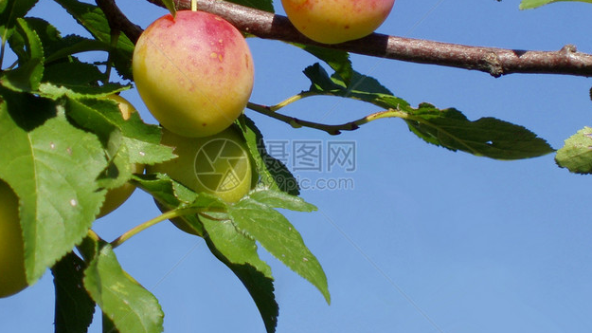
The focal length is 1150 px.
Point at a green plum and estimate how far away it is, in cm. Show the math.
Pixel: (193, 72)
Edge pixels: (167, 15), (220, 130)
Apparent size = √((220 − 167)² + (130 − 15)²) = 127 px
Actual size ≈ 3.5 cm
Depth = focal length × actual size / apparent size = 1150 × 3.5 / 127 = 31.7 cm
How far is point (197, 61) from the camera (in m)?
0.314
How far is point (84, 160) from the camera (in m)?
0.284
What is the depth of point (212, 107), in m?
0.320
